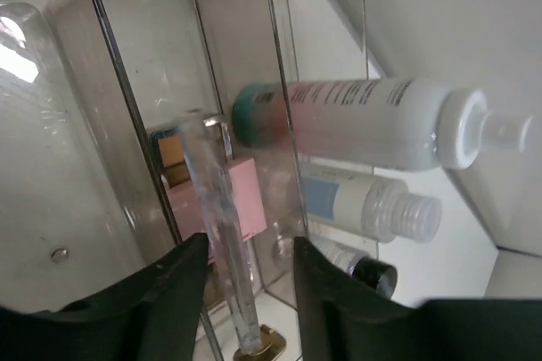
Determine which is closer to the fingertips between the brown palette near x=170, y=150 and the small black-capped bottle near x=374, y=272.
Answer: Between the brown palette near x=170, y=150 and the small black-capped bottle near x=374, y=272, the end effector is closest to the brown palette.
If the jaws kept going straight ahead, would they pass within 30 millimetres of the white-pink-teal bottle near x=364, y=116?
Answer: No
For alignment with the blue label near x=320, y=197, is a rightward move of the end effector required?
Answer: Yes
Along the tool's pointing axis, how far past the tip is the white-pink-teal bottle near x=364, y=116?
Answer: In the gripper's forward direction, the gap from the tips to the white-pink-teal bottle near x=364, y=116 measures 50 millimetres.
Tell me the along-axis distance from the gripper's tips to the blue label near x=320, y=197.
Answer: The approach depth from the fingertips to the blue label near x=320, y=197 is about 62 millimetres.
